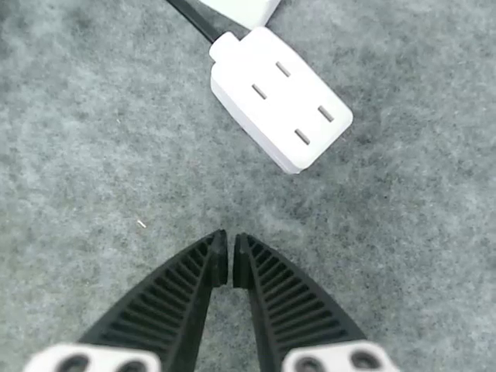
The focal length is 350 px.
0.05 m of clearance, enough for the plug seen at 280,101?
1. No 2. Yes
2
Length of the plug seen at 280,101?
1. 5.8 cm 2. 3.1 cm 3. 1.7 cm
1
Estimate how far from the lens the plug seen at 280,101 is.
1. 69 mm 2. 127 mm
2
